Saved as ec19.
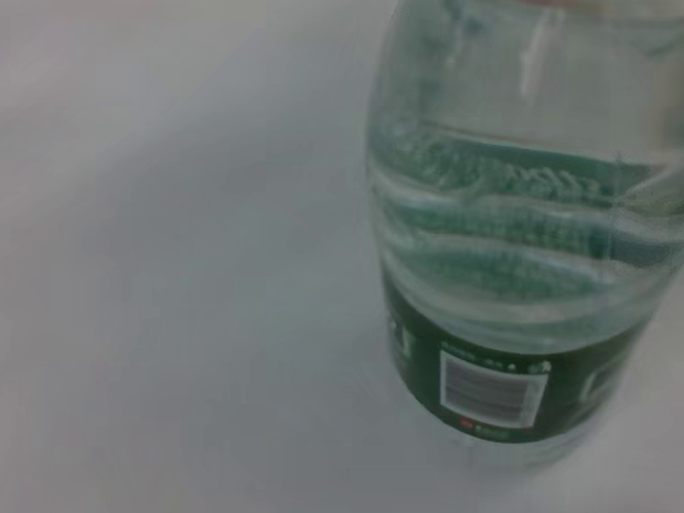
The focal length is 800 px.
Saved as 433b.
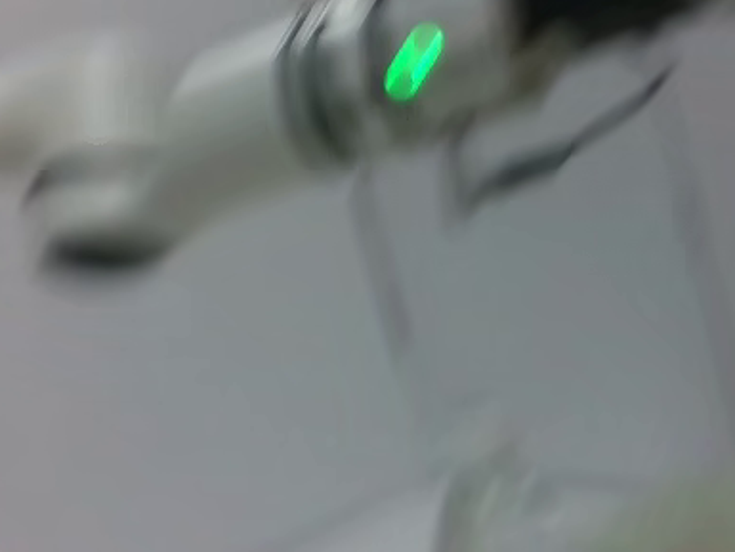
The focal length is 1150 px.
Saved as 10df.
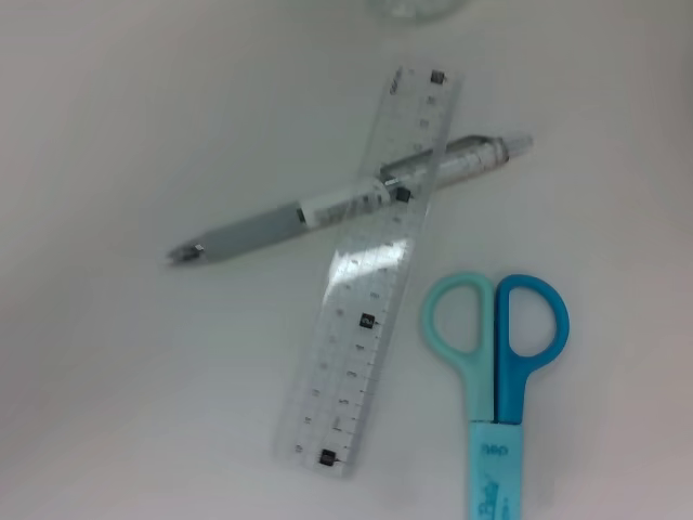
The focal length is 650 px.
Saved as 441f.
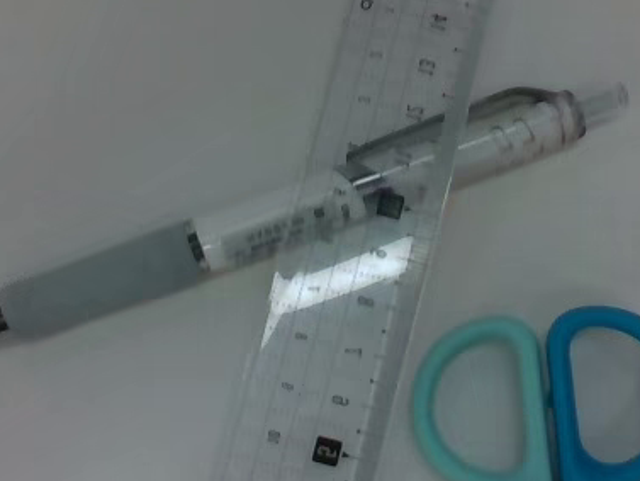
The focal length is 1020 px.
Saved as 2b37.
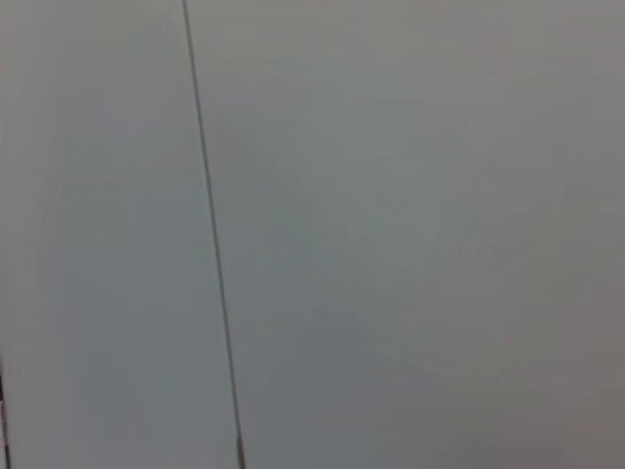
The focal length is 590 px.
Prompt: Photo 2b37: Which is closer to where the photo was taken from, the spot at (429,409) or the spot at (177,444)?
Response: The spot at (429,409).

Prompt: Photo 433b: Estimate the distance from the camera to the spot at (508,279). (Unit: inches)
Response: 35.4 inches.

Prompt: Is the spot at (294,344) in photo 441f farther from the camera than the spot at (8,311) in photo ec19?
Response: No.

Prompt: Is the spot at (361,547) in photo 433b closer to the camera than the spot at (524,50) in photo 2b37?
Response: No.

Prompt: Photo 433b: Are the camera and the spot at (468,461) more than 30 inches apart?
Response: No.

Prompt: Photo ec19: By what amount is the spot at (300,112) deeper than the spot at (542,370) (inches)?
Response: 5.3 inches.

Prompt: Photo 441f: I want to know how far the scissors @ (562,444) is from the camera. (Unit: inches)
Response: 7.7 inches.

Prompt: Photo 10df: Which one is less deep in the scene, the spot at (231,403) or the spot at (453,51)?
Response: The spot at (231,403).

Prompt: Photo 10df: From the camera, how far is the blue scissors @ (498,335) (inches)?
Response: 9.3 inches.

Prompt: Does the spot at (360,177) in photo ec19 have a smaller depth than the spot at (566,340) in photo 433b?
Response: Yes.

